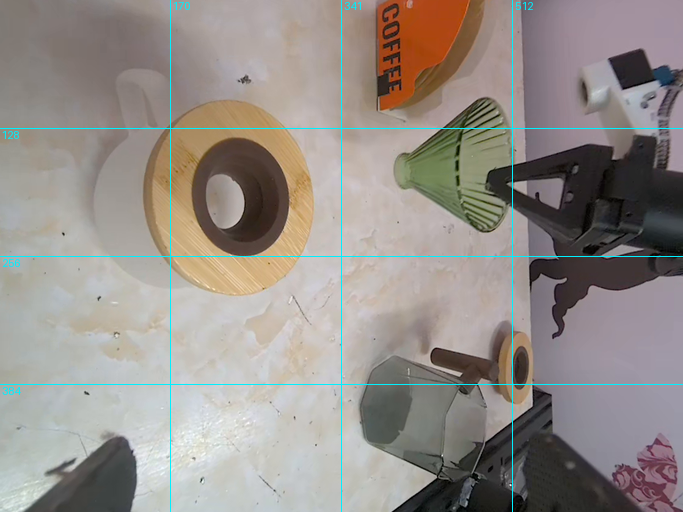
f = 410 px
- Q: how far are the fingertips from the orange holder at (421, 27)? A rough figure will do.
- approximately 41 cm
